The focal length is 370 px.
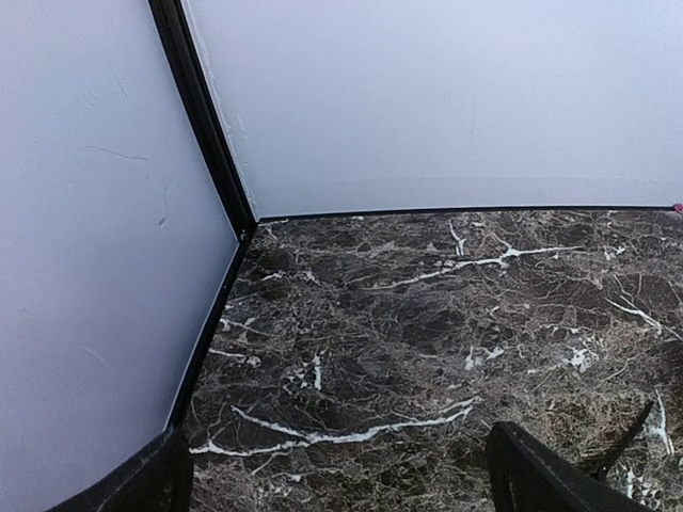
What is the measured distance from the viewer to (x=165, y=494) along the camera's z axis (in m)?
0.08

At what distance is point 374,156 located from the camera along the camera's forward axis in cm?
49.1

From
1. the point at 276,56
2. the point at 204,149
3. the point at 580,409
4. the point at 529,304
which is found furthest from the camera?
the point at 204,149

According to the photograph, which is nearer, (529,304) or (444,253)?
(529,304)

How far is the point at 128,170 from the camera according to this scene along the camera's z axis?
0.35 m

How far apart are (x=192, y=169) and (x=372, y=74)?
0.889ft

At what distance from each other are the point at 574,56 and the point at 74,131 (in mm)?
562

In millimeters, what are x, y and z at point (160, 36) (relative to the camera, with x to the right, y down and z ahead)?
(-220, -282, 374)

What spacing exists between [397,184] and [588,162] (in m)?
0.29

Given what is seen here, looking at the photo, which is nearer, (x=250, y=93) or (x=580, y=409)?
(x=580, y=409)

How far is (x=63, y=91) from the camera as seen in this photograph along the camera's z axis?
246 millimetres

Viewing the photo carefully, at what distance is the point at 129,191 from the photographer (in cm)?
35.0

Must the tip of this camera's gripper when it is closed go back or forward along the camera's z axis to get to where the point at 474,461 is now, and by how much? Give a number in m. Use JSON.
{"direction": "forward", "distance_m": 0.165}

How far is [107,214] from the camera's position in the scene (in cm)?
31.6

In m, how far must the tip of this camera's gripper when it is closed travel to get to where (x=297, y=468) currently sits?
0.23

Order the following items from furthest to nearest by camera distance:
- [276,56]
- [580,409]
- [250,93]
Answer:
[250,93]
[276,56]
[580,409]

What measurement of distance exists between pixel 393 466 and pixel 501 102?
429 mm

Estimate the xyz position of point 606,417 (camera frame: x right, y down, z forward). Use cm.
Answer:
(25.1, 14.7, 24.8)

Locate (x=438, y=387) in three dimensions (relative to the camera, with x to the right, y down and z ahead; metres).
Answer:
(0.098, 0.121, 0.316)

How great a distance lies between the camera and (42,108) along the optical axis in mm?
226

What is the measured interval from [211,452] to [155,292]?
7.54 inches

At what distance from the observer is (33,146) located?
8.76 inches

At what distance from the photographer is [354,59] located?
0.40 metres

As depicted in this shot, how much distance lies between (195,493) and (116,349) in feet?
0.53

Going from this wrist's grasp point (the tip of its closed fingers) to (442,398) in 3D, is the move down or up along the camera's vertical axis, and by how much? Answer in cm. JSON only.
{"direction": "down", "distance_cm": 7.4}

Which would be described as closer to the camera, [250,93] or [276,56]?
[276,56]

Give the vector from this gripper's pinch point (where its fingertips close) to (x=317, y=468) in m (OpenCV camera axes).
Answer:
(-0.015, 0.127, 0.186)
